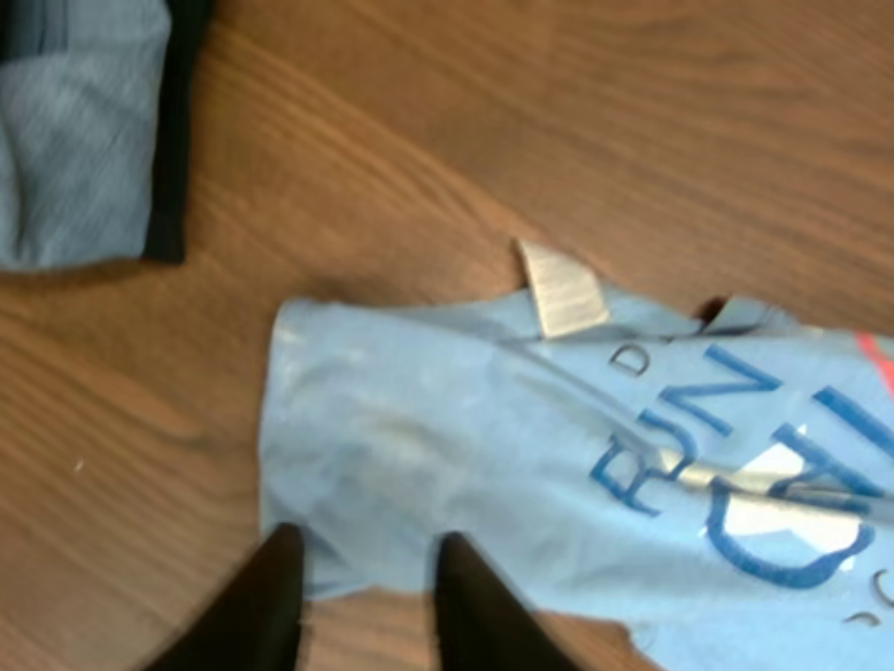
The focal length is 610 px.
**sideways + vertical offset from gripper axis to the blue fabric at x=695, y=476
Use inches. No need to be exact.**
right by 6 inches, down by 4 inches

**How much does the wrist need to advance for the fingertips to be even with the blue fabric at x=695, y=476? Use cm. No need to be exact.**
14 centimetres

